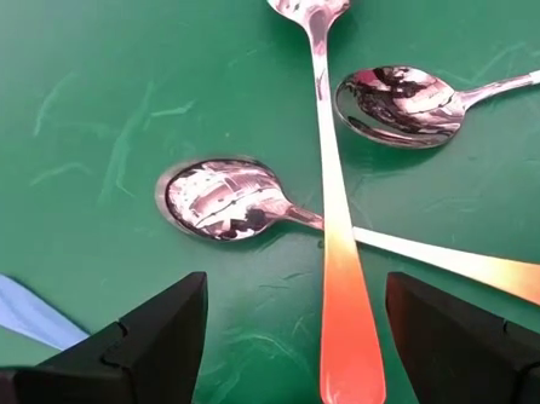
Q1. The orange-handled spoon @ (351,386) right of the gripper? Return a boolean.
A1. True

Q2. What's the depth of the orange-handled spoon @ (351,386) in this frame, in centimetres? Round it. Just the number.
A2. 12

